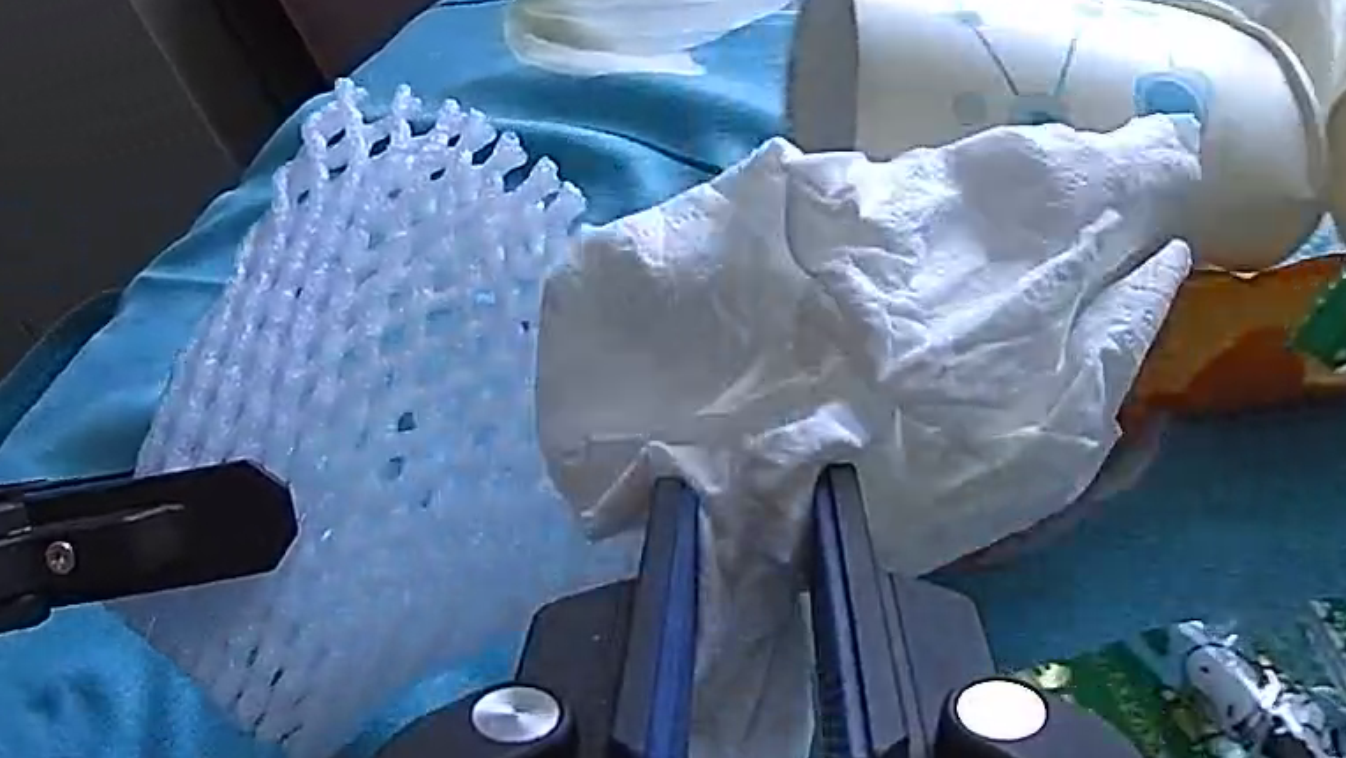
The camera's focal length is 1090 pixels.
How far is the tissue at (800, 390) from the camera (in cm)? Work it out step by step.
Real size ≈ 5.9 cm
Opposite edges: (595, 230), (992, 540)
Apparent size = √((992 − 595)² + (540 − 230)²) = 504 px
Depth = focal length × real size ÷ apparent size = 1090 × 5.9 ÷ 504 = 12.8 cm
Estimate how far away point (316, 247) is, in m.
0.182
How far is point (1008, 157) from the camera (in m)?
0.139
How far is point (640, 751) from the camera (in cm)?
7.3
